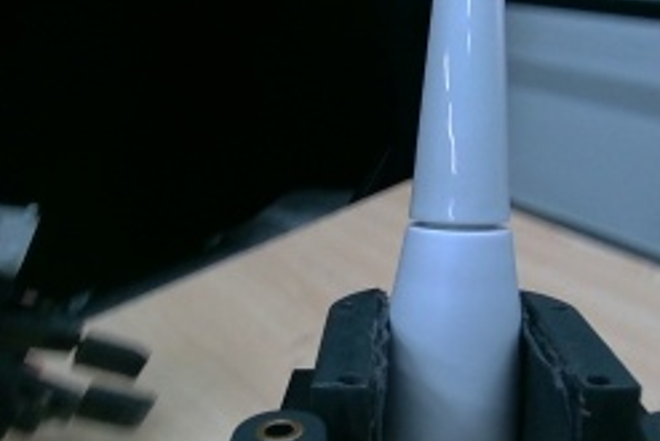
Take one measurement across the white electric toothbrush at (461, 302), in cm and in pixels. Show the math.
Physical size ≈ 2.0 cm
Edge pixels: (391, 299), (519, 306)
Apparent size = sqrt((519 - 391)^2 + (306 - 299)^2) = 128 px
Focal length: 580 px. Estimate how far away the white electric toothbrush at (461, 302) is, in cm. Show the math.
Depth = focal length * physical size / apparent size = 580 * 2.0 / 128 = 9.1 cm
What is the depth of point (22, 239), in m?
0.30
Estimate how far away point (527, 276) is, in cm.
51.2
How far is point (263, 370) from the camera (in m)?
0.42
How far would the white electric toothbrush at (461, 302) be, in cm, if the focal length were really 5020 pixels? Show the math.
Depth = focal length * physical size / apparent size = 5020 * 2.0 / 128 = 78.4 cm
